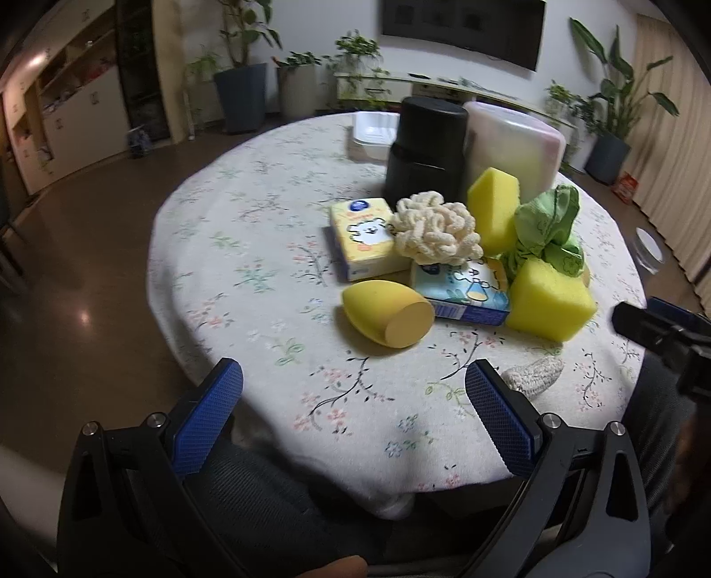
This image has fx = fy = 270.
Give me the depth of the spot at pixel x=325, y=117. Answer: ~50.7 centimeters
Depth comparison between the spot at pixel x=498, y=117 and the spot at pixel x=401, y=69: which is farther? Answer: The spot at pixel x=401, y=69
Can you tell how far the spot at pixel x=315, y=459 is from the camera? Answer: ~13.1 centimeters
What distance separates the spot at pixel x=448, y=505 from the camera? Answer: ~12.4 centimeters
